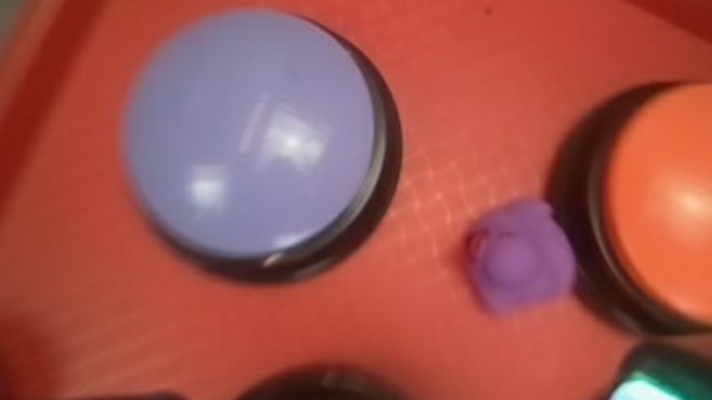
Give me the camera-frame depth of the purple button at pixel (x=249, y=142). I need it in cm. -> Approx. 14.2 cm.
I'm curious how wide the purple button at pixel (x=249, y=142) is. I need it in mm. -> Approx. 73 mm.
